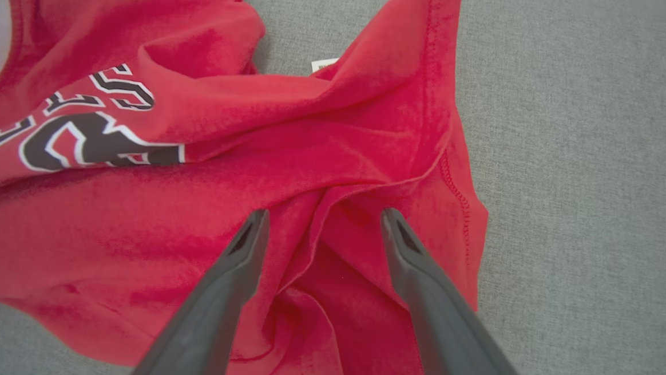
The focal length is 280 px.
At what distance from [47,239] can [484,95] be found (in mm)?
251

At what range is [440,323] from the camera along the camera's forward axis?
0.065m

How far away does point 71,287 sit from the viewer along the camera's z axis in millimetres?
134

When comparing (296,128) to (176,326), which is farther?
(296,128)

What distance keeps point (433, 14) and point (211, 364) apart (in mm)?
179

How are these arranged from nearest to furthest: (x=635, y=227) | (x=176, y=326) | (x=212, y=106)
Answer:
(x=176, y=326), (x=212, y=106), (x=635, y=227)

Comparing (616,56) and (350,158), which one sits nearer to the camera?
(350,158)

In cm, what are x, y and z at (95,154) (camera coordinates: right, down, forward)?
(-9.1, -1.3, 10.6)

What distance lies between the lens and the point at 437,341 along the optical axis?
0.206 feet

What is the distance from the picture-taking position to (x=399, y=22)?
5.36 inches

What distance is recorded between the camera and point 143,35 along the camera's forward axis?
0.170 m

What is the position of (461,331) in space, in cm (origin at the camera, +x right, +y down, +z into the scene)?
(2.8, 3.2, 6.2)

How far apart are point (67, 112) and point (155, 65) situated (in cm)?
4.9

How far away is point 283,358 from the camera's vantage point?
120mm

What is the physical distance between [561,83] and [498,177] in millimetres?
85

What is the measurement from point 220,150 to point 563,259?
0.605 ft

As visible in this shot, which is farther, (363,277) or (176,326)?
(363,277)

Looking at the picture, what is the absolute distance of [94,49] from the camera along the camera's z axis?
16.5cm

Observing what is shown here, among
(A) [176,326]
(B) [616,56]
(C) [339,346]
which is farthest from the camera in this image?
(B) [616,56]

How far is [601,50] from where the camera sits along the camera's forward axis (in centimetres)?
18.6

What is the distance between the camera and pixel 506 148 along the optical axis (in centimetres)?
16.1

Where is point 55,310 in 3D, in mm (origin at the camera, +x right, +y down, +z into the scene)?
(-140, 62, 135)

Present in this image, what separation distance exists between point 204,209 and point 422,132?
11.9 cm
